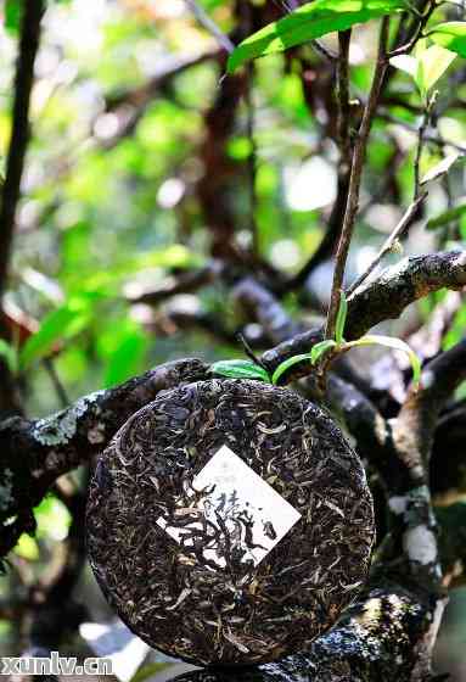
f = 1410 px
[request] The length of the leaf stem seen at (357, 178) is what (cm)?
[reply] It comes to about 21.6 centimetres.
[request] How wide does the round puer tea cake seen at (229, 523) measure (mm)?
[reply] roughly 192 millimetres
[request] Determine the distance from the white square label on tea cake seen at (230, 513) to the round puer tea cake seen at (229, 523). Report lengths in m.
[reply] 0.007 metres
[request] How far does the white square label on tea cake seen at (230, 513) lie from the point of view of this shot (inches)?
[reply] Looks like 36.9 inches.
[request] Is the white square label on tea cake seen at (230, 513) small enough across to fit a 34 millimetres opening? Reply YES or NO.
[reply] NO.
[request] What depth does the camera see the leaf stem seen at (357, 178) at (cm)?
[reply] 93.5 centimetres.
